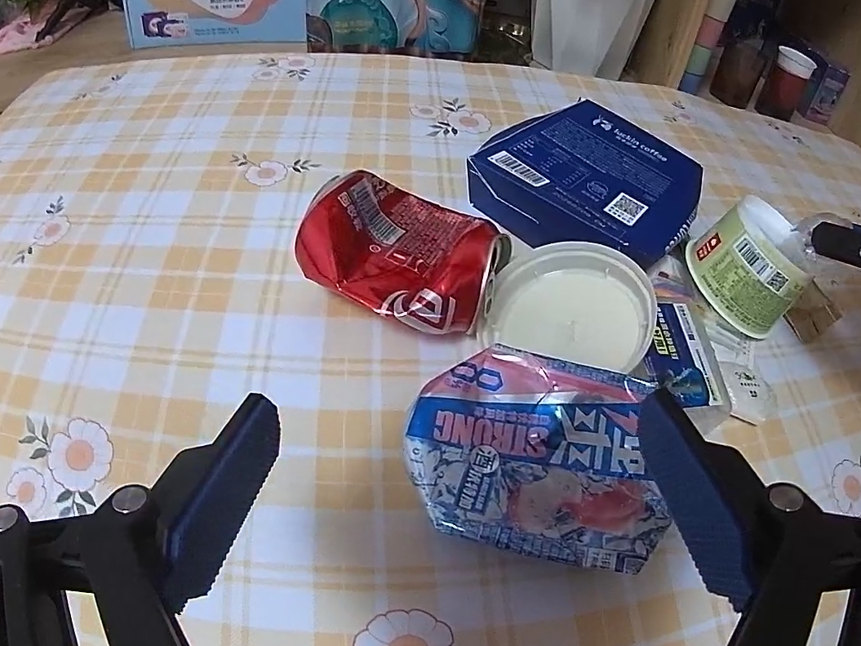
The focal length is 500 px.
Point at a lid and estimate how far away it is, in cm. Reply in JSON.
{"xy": [579, 301], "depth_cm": 25.2}
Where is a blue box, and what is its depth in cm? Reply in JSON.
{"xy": [579, 172], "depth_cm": 32.2}
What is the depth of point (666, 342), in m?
0.242
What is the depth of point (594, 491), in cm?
18.7
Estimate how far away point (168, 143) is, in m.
0.354
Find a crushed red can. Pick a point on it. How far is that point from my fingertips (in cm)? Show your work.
Where the fingertips would meet: at (454, 388), depth: about 13.1 cm
Crushed red can: at (406, 257), depth: about 24.1 cm
Forward = object depth - fingertip depth = 24.1 - 13.1 = 11.0 cm
Right of the fingertips: about -2.3 cm
Down from the fingertips: about -3.4 cm
Total distance = sqrt(forward^2 + right^2 + down^2) = sqrt(11.0^2 + (-2.3)^2 + (-3.4)^2) = 11.7 cm
